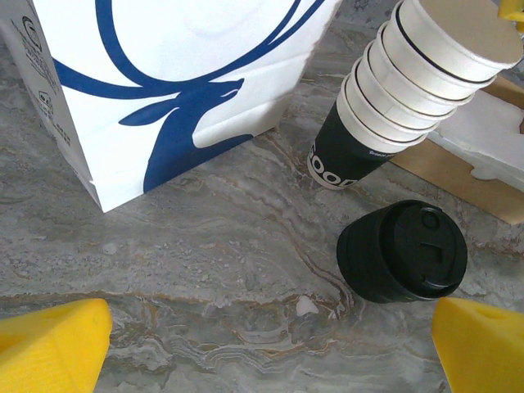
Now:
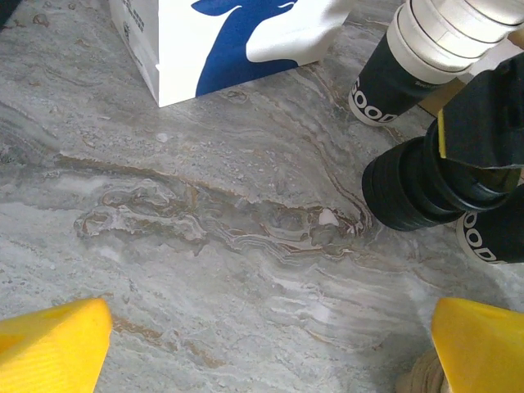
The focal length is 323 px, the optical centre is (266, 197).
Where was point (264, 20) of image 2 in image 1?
[207, 111]
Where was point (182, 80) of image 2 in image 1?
[124, 185]
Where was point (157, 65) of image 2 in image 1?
[91, 181]
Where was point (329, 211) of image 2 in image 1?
[306, 298]
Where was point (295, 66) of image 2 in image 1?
[251, 138]
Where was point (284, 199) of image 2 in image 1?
[255, 294]
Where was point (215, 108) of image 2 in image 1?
[168, 202]
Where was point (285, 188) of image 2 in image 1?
[255, 281]
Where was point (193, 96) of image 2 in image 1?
[141, 193]
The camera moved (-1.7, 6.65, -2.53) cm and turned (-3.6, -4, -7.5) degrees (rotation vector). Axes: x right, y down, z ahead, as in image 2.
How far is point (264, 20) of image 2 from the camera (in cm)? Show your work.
Same point in image 1: (207, 111)
Lens distortion: small
Corrected for the turn = (207, 111) rotated by (3.6, 4, 7.5) degrees = (242, 84)
Parallax in y = 84 − 20 = 64 px
Pixels from centre = 84 − 197 = -113 px
Depth = (focal length × move down − pixels from centre × move ahead) ÷ parallax = (323 × 6.65 − (-113) × (-2.53)) ÷ 64 = (2147.95 − 285.89) ÷ 64 = 1862.06 ÷ 64 = 29.1 cm
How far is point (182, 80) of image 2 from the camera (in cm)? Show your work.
Same point in image 1: (124, 185)
Lens distortion: small
Corrected for the turn = (124, 185) rotated by (3.6, 4, 7.5) degrees = (153, 149)
Parallax in y = 149 − 80 = 69 px
Pixels from centre = 149 − 197 = -48 px
Depth = (focal length × move down − pixels from centre × move ahead) ÷ parallax = (323 × 6.65 − (-48) × (-2.53)) ÷ 69 = (2147.95 − 121.44) ÷ 69 = 2026.51 ÷ 69 = 29.4 cm
